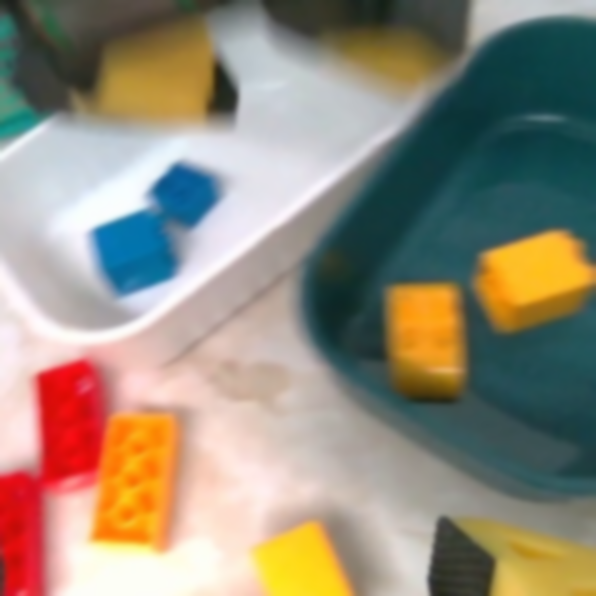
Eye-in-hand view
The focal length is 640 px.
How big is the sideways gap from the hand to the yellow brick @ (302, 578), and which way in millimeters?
Right 36 millimeters
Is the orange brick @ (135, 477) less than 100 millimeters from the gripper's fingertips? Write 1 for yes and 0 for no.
0
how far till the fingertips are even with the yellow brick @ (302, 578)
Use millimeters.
117 millimeters
